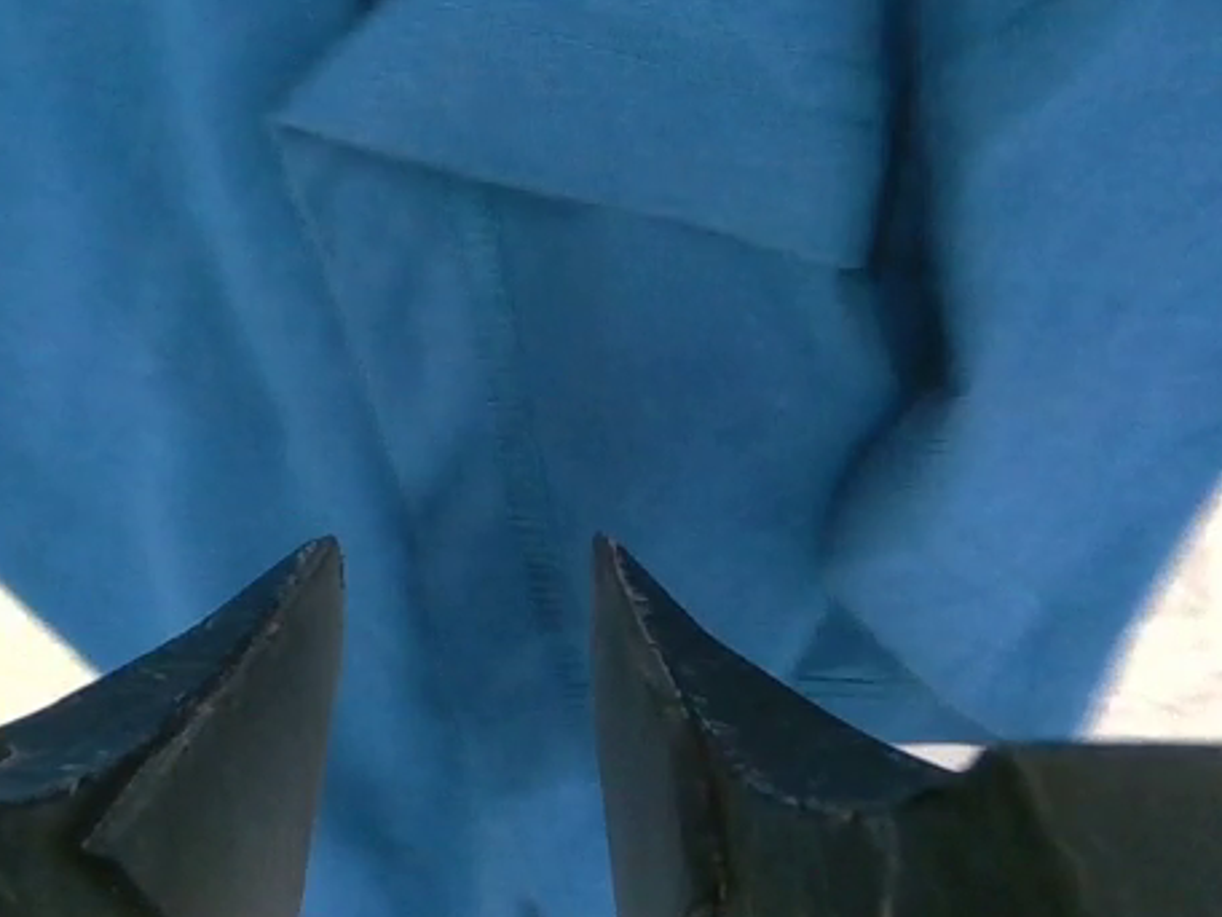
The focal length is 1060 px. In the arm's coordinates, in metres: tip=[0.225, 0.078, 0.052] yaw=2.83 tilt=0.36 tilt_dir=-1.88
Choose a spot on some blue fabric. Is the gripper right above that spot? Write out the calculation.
Blue fabric: pixel (802, 197)
Going straight down, the gripper lands at: (467, 475)
Error right in the picture ~ 0.046 m
Error up in the picture ~ 0.046 m
Picture right, in the arm's axes = (cos(yaw), sin(yaw)) = (cos(2.83), sin(2.83)) = (-0.952, 0.307)
Picture up, in the arm's axes = (-sin(yaw), cos(yaw)) = (-0.307, -0.952)
Move = error right * picture right + error up * picture up = 0.046 * (-0.952, 0.307) + 0.046 * (-0.307, -0.952) = (-0.058, -0.030) m
New position = tip + move = (0.225, 0.078) + (-0.058, -0.030) = (0.167, 0.048) m
Length of the move = sqrt((-0.058)**2 + (-0.030)**2) = 0.065 m
Lined up (within 0.02 m)? 0.065 >= 0.02, so no
